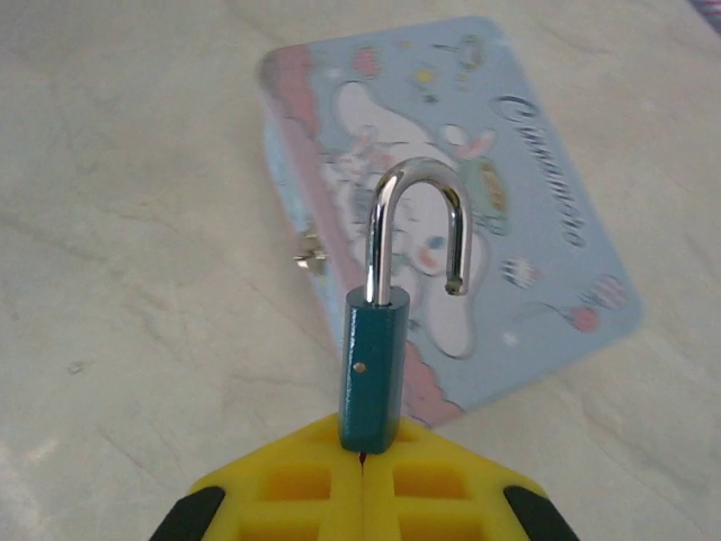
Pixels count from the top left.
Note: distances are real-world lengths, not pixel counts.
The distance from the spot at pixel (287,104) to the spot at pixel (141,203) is eleven centimetres.
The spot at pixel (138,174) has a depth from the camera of twenty-four centimetres.
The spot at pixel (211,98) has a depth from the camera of twenty-seven centimetres.
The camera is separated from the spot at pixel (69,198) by twenty-three centimetres.
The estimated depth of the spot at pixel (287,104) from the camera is nineteen centimetres.
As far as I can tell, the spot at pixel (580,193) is twenty-one centimetres from the camera.
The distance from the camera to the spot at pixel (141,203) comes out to twenty-four centimetres.
